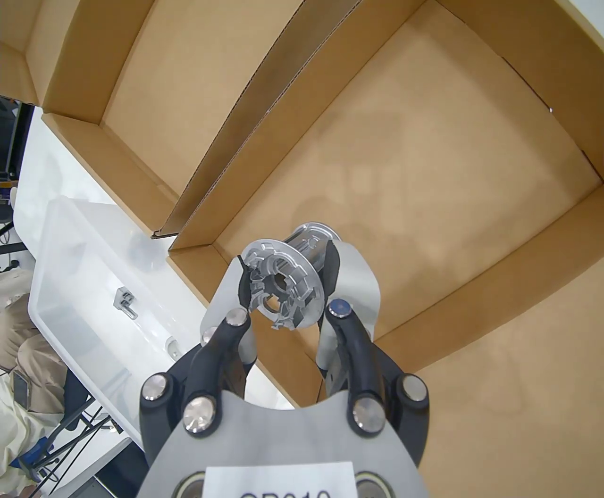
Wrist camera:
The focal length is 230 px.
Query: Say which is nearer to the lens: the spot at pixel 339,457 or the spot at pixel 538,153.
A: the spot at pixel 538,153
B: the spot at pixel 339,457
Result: B
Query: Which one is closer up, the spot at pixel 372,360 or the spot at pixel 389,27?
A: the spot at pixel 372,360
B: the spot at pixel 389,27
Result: A
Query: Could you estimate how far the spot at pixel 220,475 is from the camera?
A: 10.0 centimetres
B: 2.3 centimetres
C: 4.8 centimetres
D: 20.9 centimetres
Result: C
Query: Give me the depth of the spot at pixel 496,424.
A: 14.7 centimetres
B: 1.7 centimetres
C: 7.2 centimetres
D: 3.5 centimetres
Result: A
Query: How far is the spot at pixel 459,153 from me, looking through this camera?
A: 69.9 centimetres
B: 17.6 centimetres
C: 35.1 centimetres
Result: B
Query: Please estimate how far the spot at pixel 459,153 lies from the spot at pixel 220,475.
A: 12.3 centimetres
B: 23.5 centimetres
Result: B
